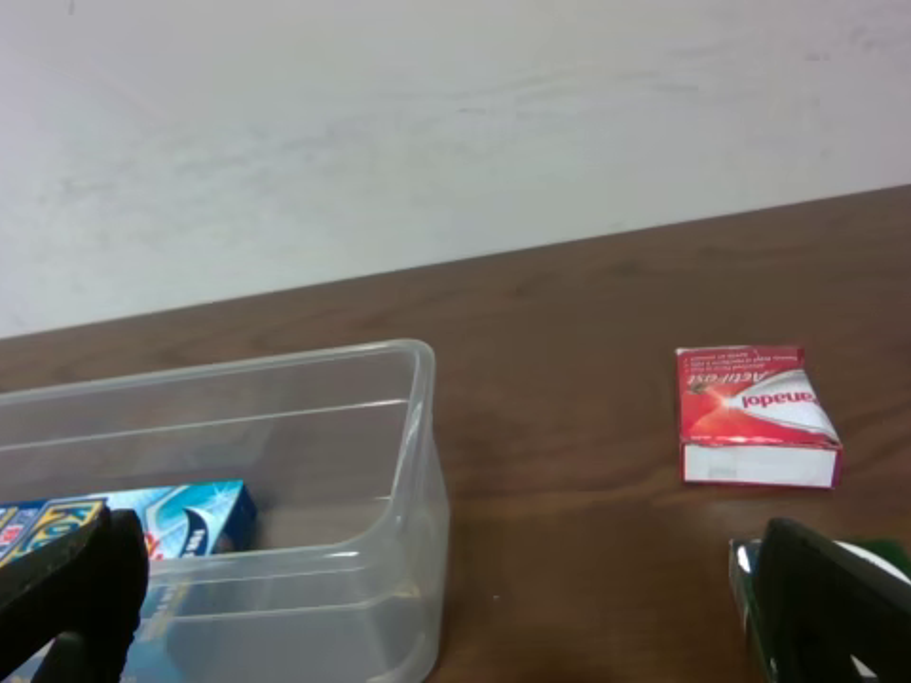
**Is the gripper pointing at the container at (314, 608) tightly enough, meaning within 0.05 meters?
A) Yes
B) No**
B

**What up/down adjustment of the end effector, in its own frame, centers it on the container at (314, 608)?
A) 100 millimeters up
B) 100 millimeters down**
B

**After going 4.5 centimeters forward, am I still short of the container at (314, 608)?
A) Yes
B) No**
A

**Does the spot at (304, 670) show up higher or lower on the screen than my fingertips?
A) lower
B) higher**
A

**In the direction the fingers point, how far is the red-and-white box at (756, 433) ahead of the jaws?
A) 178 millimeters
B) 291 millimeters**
A

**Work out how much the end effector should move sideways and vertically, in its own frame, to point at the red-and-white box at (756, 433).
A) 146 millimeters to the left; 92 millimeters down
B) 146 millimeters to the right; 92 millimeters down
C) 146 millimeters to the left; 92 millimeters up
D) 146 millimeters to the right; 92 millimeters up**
B

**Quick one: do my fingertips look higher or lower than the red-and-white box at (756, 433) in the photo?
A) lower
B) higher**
A

